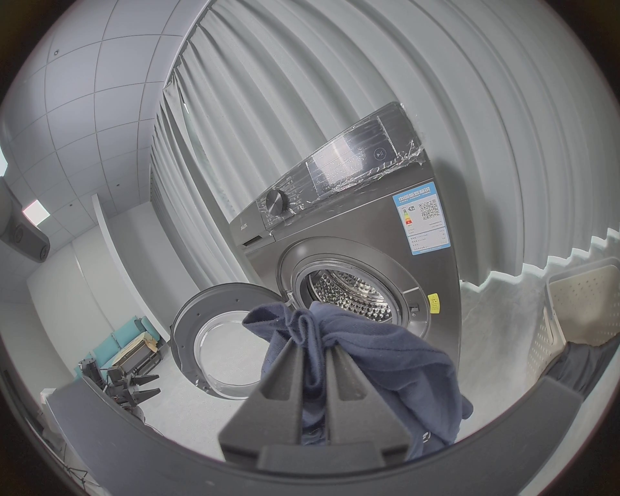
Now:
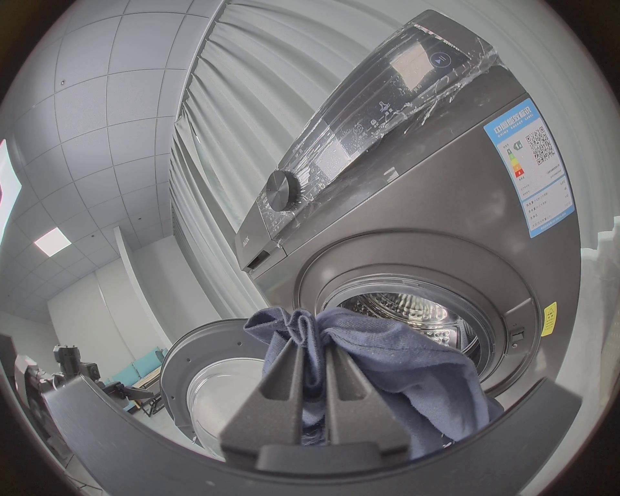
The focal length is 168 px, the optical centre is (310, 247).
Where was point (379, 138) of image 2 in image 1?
[336, 192]
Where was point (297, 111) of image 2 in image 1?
[290, 102]
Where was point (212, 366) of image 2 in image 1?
[213, 320]
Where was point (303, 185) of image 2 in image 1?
[291, 203]
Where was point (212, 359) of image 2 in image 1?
[215, 313]
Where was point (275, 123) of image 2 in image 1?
[268, 109]
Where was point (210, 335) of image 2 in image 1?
[215, 294]
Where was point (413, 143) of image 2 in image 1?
[353, 197]
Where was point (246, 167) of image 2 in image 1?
[235, 145]
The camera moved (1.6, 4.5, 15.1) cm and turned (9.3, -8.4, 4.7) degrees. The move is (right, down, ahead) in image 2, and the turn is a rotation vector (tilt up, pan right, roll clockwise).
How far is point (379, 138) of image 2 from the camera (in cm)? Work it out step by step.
Same point in image 1: (336, 192)
Lens distortion: too large to triangulate
Depth ~ 13.0 cm
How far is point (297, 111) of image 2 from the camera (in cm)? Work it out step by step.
Same point in image 1: (290, 102)
Lens distortion: too large to triangulate
Depth ~ 71.4 cm
